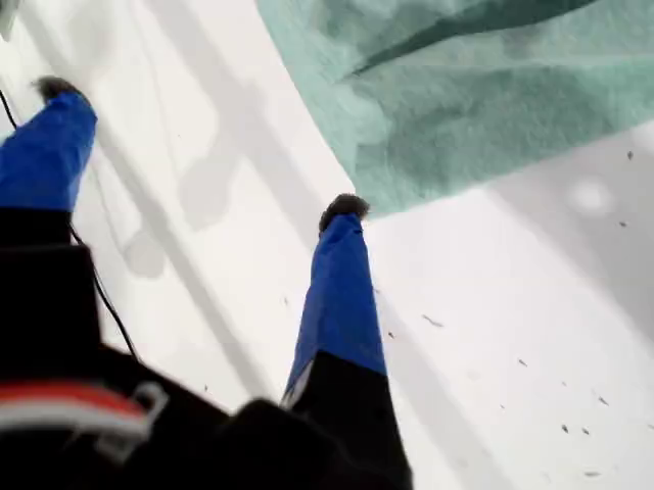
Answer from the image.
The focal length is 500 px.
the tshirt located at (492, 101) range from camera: 20.6 centimeters
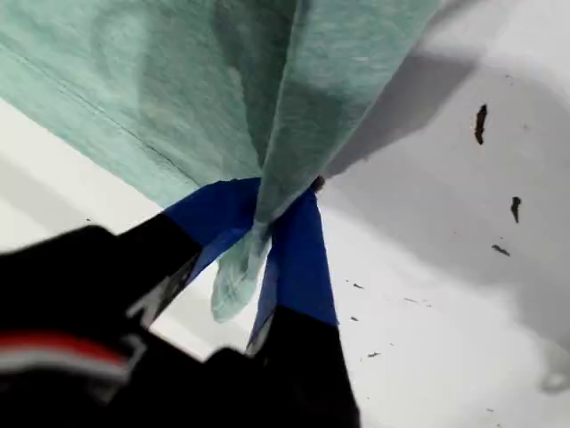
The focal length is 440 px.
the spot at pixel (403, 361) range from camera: 19.5 centimeters
